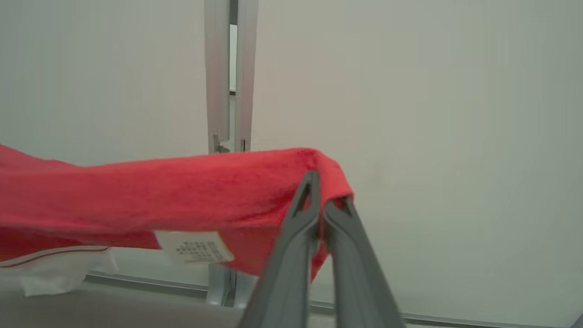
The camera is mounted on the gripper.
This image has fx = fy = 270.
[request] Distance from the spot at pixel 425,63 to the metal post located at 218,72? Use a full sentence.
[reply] The actual distance between the metal post located at 218,72 and the spot at pixel 425,63 is close to 357 mm.
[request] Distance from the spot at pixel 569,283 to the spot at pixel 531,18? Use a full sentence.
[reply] The actual distance between the spot at pixel 531,18 and the spot at pixel 569,283 is close to 669 mm.
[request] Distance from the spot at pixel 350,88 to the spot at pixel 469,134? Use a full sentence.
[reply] The actual distance between the spot at pixel 469,134 and the spot at pixel 350,88 is close to 242 mm.
